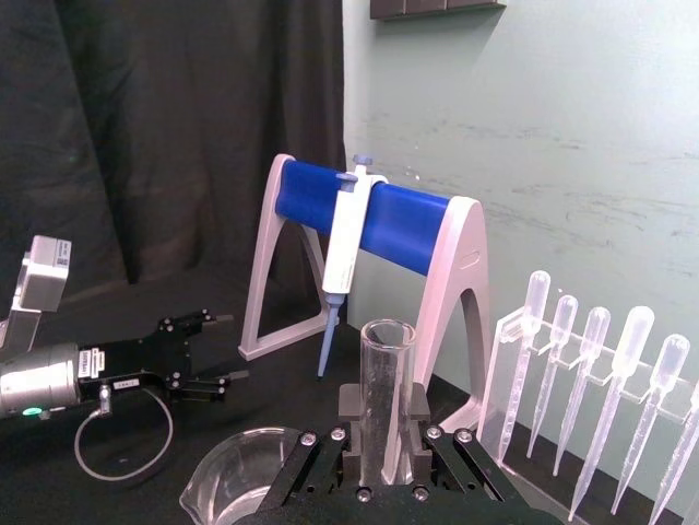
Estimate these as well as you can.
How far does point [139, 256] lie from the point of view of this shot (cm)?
80.1
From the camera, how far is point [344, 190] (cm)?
40.9
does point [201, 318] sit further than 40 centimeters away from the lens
Yes
